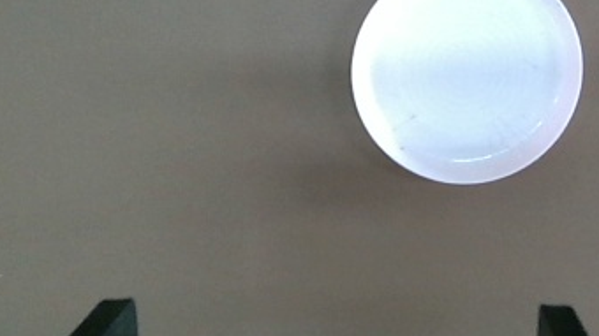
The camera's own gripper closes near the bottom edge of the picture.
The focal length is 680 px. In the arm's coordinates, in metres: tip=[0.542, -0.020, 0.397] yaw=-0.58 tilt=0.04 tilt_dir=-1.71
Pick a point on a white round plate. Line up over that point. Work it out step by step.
White round plate: pixel (467, 60)
Spot straight below the gripper: (361, 73)
Error right in the image: about 0.086 m
Error up in the image: about 0.009 m
Image right, in the arm's axes = (cos(yaw), sin(yaw)) = (cos(-0.58), sin(-0.58)) = (0.836, -0.548)
Image up, in the arm's axes = (-sin(yaw), cos(yaw)) = (0.548, 0.836)
Move = error right * image right + error up * image up = 0.086 * (0.836, -0.548) + 0.009 * (0.548, 0.836) = (0.077, -0.040) m
Target = tip + move = (0.542, -0.020) + (0.077, -0.040) = (0.619, -0.060) m
Length of the move = sqrt(0.077^2 + (-0.040)^2) = 0.087 m
Lined up already (within 0.02 m)? 0.087 >= 0.02, so no
